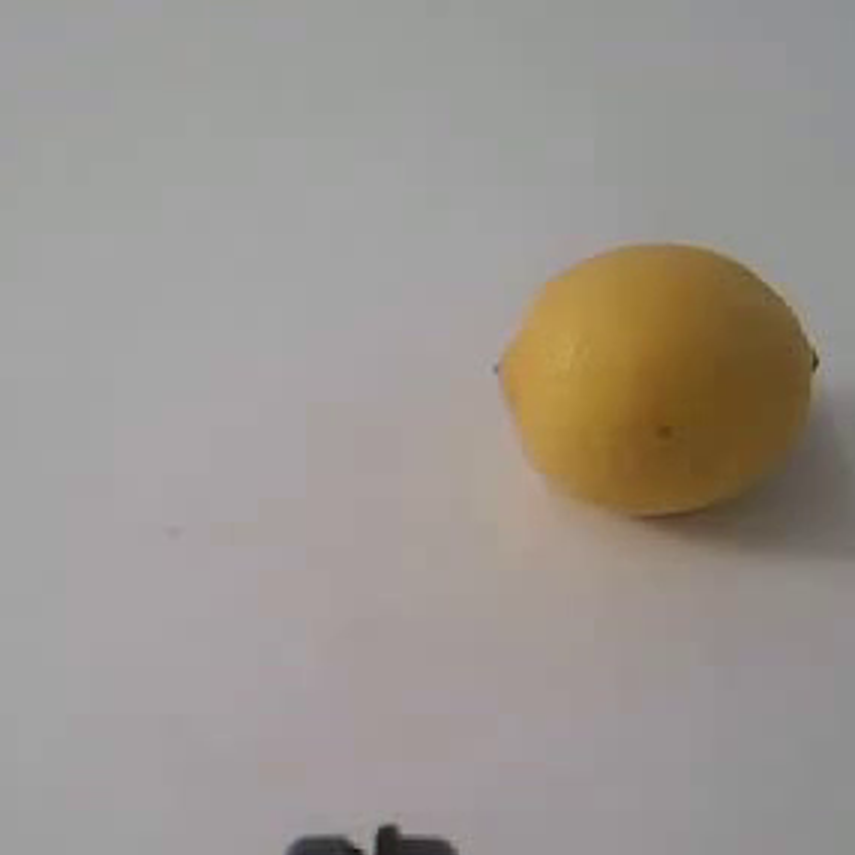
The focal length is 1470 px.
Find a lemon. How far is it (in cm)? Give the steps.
Pixel: (658, 376)
Endpoints: (523, 448), (794, 312)
Size in pixels = sqrt((794 - 523)**2 + (448 - 312)**2) = 303 px
True size ~ 6.0 cm
Depth = focal length * true size / size in pixels = 1470 * 6.0 / 303 = 29.1 cm
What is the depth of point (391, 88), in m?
0.465
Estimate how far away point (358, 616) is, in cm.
30.3
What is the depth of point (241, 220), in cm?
41.5
